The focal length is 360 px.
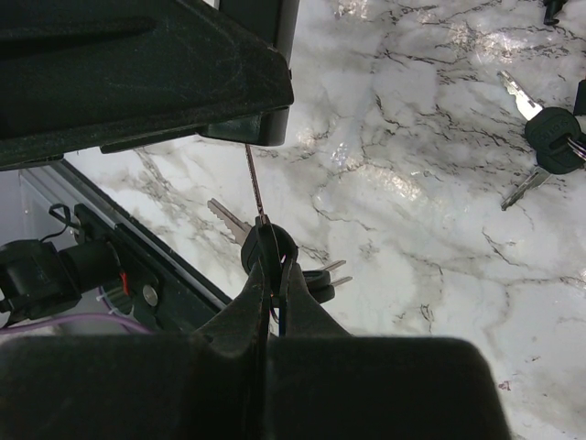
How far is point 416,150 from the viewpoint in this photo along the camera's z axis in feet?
0.775

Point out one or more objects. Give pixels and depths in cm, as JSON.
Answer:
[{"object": "key", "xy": [265, 248], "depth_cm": 14.2}]

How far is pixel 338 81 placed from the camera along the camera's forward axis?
9.97 inches

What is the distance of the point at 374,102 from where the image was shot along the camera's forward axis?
0.243 meters

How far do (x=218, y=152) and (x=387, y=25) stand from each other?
184mm

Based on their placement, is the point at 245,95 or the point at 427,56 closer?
the point at 245,95

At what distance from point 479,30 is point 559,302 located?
16.5cm

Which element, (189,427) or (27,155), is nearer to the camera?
(189,427)

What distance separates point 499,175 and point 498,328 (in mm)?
102

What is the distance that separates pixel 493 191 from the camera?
0.217 metres

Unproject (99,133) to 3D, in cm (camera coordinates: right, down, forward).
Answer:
(-4.5, -2.0, 8.1)

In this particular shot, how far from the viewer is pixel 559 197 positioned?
7.82 inches

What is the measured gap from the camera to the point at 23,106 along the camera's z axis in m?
0.080

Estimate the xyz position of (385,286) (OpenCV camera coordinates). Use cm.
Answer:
(7.0, 5.0, 27.7)

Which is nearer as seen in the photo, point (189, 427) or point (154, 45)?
point (189, 427)

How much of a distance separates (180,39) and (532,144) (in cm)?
18.9

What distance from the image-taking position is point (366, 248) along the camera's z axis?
0.910 ft

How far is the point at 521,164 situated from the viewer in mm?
205
